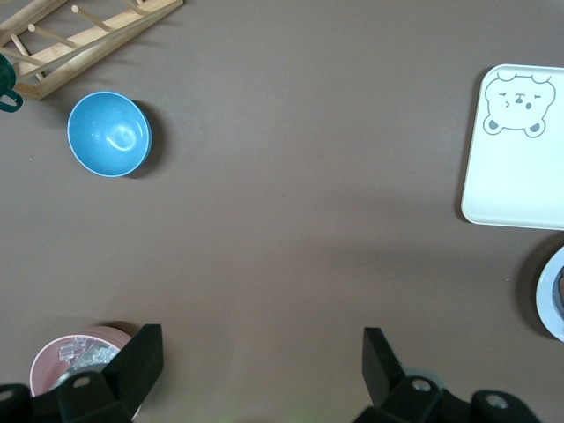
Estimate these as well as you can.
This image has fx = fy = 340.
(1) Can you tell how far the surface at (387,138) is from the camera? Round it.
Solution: 0.59 meters.
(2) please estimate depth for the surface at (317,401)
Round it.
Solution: 0.68 meters.
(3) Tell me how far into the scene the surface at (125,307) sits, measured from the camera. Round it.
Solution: 0.65 meters.
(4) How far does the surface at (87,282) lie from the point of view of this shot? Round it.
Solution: 0.65 meters.
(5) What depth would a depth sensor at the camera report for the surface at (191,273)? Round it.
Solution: 0.64 meters.
